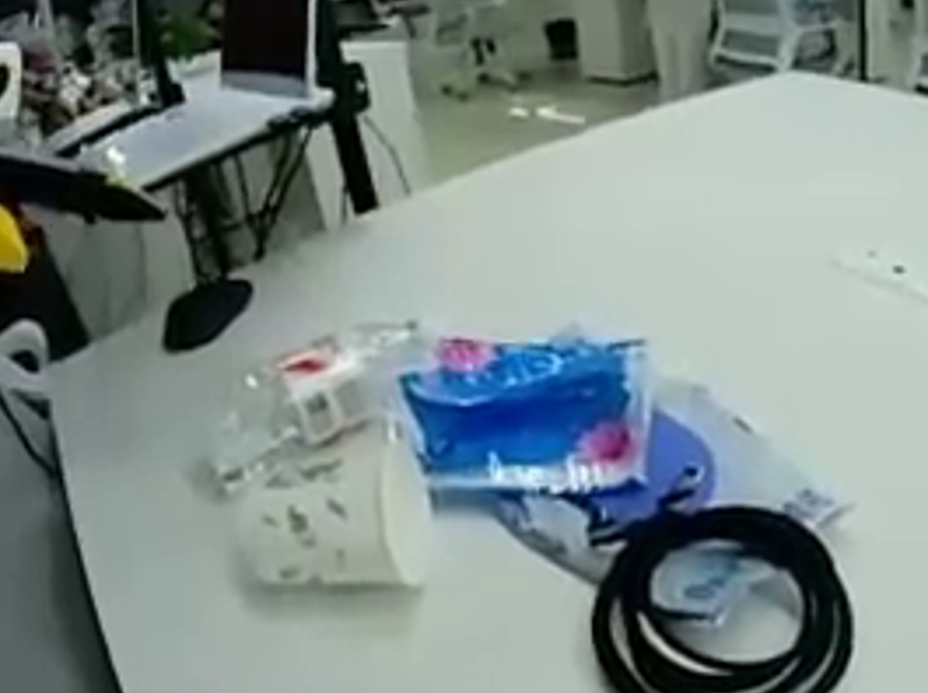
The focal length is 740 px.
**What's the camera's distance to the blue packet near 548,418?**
Approximately 0.395 meters

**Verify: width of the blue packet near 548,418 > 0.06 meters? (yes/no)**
Yes

